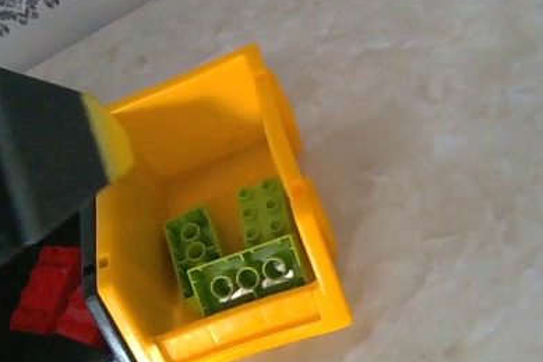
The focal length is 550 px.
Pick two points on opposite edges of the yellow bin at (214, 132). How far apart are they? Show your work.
True size ≈ 12.5 cm
Edges: (96, 252), (310, 182)
Apparent size = √((310 - 96)² + (252 - 182)²) = 225 px
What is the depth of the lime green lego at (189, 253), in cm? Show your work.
True size ≈ 3.3 cm
Edges: (171, 259), (219, 244)
Apparent size = √((219 - 171)² + (259 - 244)²) = 50 px
Depth = focal length × true size / apparent size = 550 × 3.3 / 50 = 36.3 cm
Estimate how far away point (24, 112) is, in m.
0.184
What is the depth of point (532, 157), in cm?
33.4
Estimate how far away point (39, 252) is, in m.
0.432
